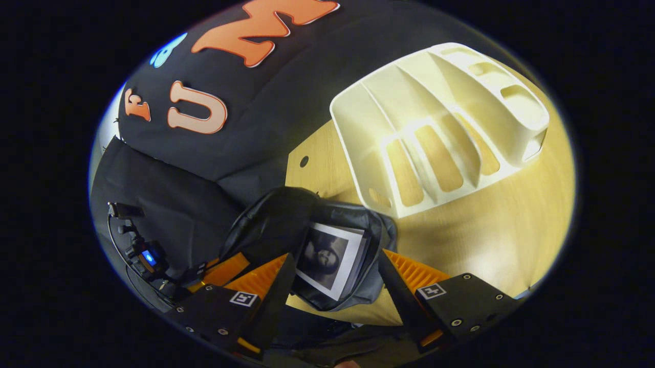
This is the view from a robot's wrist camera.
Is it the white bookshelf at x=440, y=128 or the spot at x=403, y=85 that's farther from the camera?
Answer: Of the white bookshelf at x=440, y=128 and the spot at x=403, y=85, the one with the larger depth is the white bookshelf at x=440, y=128.
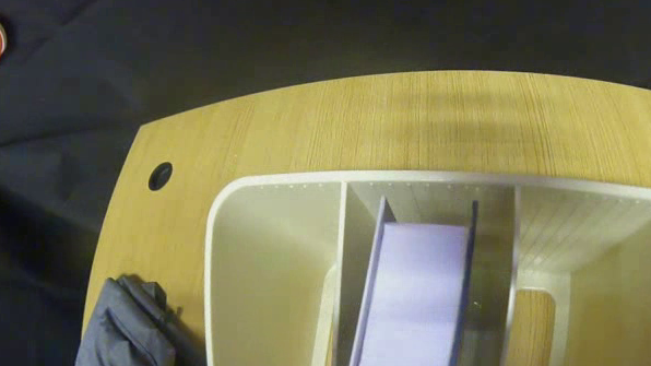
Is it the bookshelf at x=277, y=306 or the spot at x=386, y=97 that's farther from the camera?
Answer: Of the bookshelf at x=277, y=306 and the spot at x=386, y=97, the one with the larger depth is the spot at x=386, y=97.
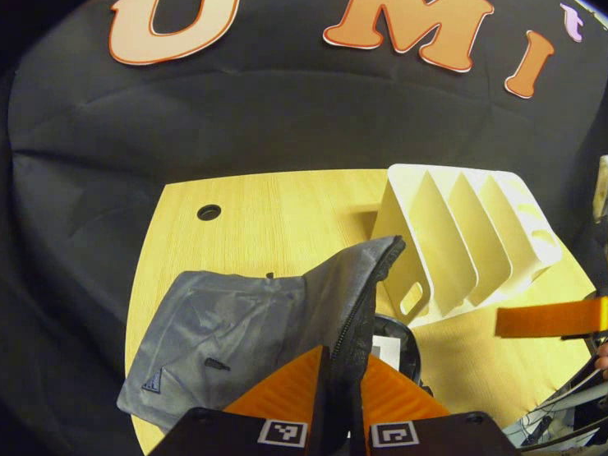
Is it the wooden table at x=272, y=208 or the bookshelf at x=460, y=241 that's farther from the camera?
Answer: Of the wooden table at x=272, y=208 and the bookshelf at x=460, y=241, the one with the larger depth is the wooden table.
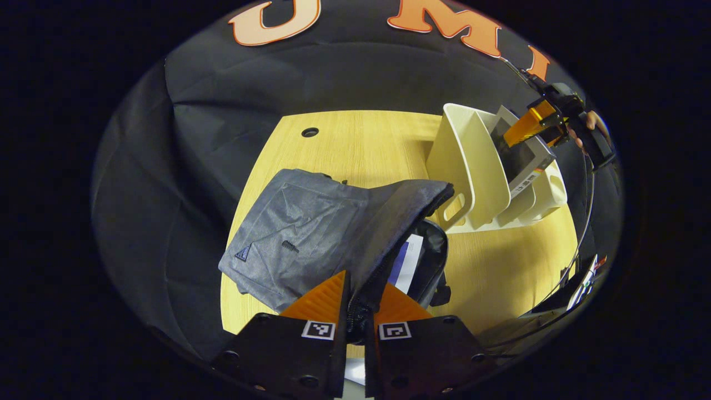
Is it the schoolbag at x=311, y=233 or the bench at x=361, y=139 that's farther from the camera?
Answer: Of the schoolbag at x=311, y=233 and the bench at x=361, y=139, the one with the larger depth is the bench.
